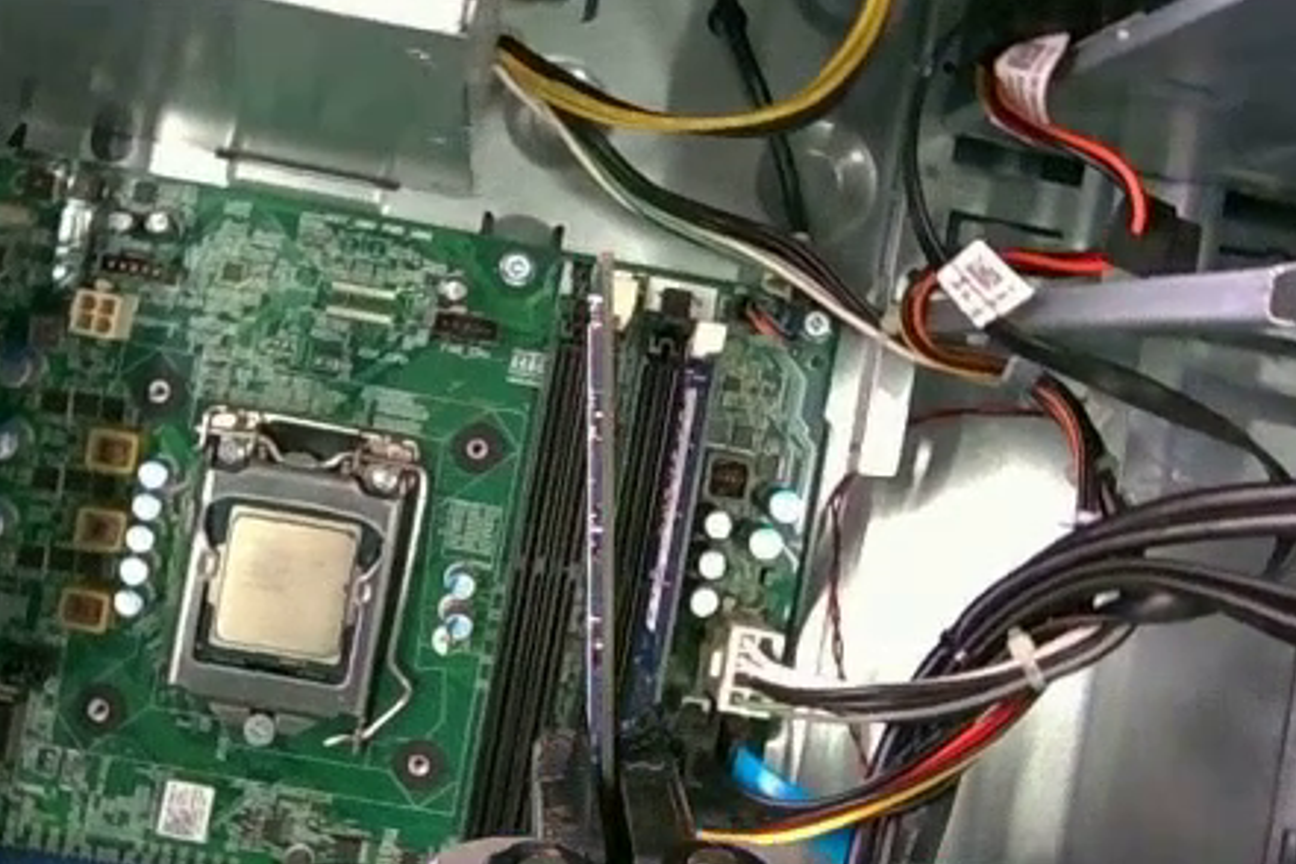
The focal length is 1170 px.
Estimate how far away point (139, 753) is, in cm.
26.9
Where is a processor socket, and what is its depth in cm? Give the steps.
Pixel: (312, 515)
Edge pixels: (272, 712), (320, 425)
Size in the image = √((320 - 272)² + (712 - 425)²) = 291 px
Actual size ≈ 6.6 cm
Depth = focal length · actual size / size in the image = 1170 · 6.6 / 291 = 26.5 cm
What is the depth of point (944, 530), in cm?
29.6
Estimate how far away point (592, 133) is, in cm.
26.5
